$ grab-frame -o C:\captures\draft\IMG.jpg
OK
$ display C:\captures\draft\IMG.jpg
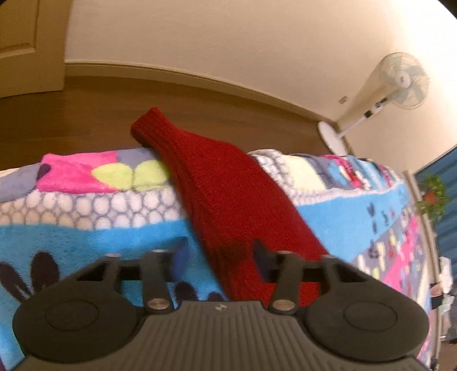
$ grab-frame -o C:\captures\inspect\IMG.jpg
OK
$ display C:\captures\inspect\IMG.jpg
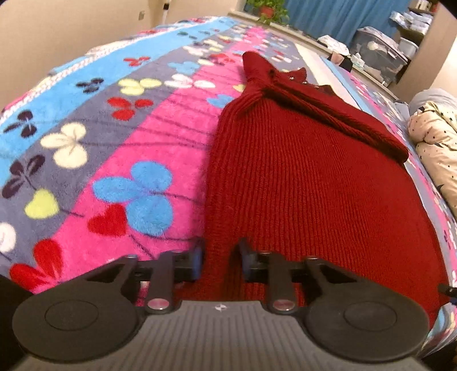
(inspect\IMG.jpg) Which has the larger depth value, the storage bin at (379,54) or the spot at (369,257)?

the storage bin at (379,54)

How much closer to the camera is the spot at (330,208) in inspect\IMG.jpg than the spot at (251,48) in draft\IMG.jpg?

744 millimeters

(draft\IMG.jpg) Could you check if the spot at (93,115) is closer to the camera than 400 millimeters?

no

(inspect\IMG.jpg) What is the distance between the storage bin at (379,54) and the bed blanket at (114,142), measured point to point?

approx. 2468 millimeters

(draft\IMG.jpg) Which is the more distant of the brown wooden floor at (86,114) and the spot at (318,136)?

the spot at (318,136)

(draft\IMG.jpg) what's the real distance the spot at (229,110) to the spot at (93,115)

approx. 739 millimeters

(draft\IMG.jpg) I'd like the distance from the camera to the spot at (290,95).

approx. 1379 millimeters

